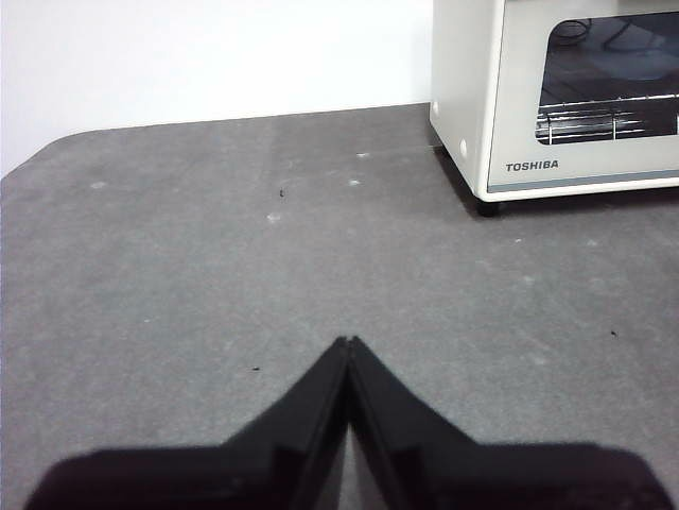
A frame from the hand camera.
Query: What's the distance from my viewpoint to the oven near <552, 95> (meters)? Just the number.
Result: 0.350
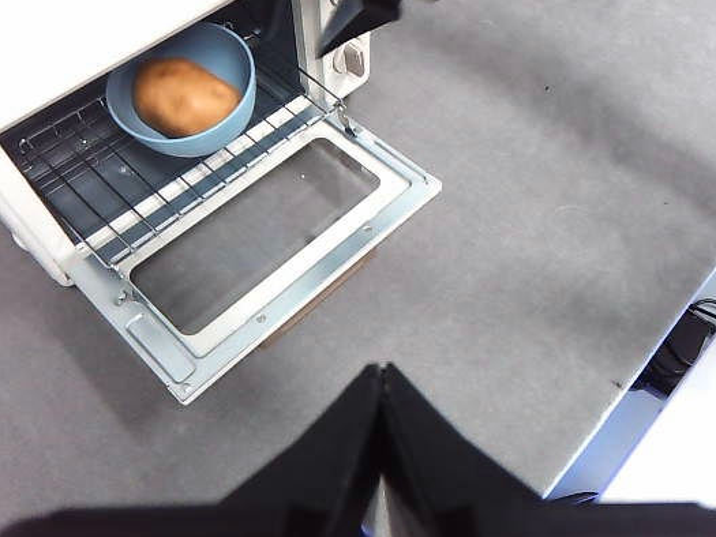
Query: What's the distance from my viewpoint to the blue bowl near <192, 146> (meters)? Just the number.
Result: 0.517
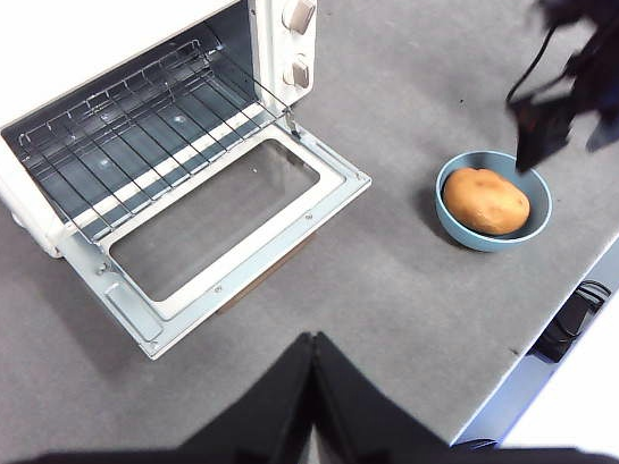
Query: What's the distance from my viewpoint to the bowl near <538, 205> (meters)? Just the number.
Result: 0.552
